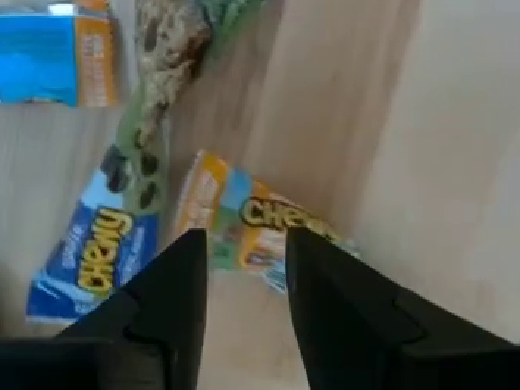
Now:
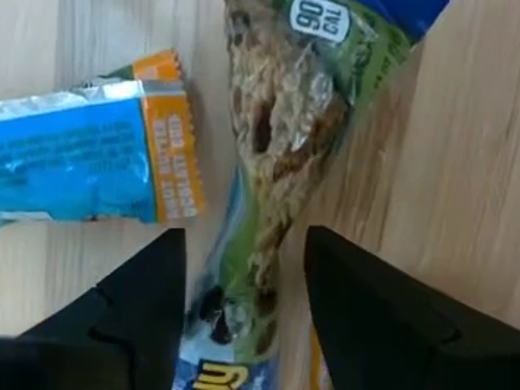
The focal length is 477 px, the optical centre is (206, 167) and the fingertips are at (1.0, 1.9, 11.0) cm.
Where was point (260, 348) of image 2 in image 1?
[142, 203]
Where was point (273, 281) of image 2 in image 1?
[155, 149]
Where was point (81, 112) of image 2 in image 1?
[30, 20]
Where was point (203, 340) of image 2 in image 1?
[101, 188]
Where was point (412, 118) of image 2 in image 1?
[271, 63]
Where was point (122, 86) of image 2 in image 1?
[62, 7]
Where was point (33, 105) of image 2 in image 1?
out of view
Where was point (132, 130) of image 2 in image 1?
[66, 37]
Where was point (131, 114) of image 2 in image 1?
[66, 26]
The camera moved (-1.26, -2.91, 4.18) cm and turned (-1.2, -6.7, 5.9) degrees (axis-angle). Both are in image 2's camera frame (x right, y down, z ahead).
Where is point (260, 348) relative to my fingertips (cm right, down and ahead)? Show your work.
Match in image 1: (142, 203)
Lens distortion: small
Corrected for the turn = (142, 203) rotated by (1.2, 6.7, -5.9) degrees = (202, 196)
Shift in y = 196 − 348 = -152 px
Pixels from centre = 196 − 167 = 29 px
Depth = (focal length × move down − pixels from centre × move ahead) / shift = (477 × (-2.91) − 29 × 4.18) / (-152) = (-1388.07 − 121.22) / (-152) = -1509.29 / (-152) = 9.9 cm
Right of the camera = (x − centre x) × depth / focal length = (260 − 206) × 9.9 / 477 = 1.1 cm
Down from the camera = (y − centre y) × depth / focal length = (348 − 167) × 9.9 / 477 = 3.8 cm
Offset = (right, down, depth) − fingertips = (1.1, 3.8, 9.9) − (1.0, 1.9, 11.0) = (0.1, 1.9, -1.1) cm
Between the fingers? maybe
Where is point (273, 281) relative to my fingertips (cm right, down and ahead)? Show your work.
Match in image 1: (155, 149)
Lens distortion: small
Corrected for the turn = (155, 149) rotated by (1.2, 6.7, -5.9) degrees = (209, 142)
Shift in y = 142 − 281 = -139 px
Pixels from centre = 142 − 167 = -25 px
Depth = (focal length × move down − pixels from centre × move ahead) / shift = (477 × (-2.91) − (-25) × 4.18) / (-139) = (-1388.07 − (-104.5)) / (-139) = -1283.57 / (-139) = 9.2 cm
Right of the camera = (x − centre x) × depth / focal length = (273 − 206) × 9.2 / 477 = 1.3 cm
Down from the camera = (y − centre y) × depth / focal length = (281 − 167) × 9.2 / 477 = 2.2 cm
Offset = (right, down, depth) − fingertips = (1.3, 2.2, 9.2) − (1.0, 1.9, 11.0) = (0.3, 0.3, -1.8) cm
Between the fingers? yes
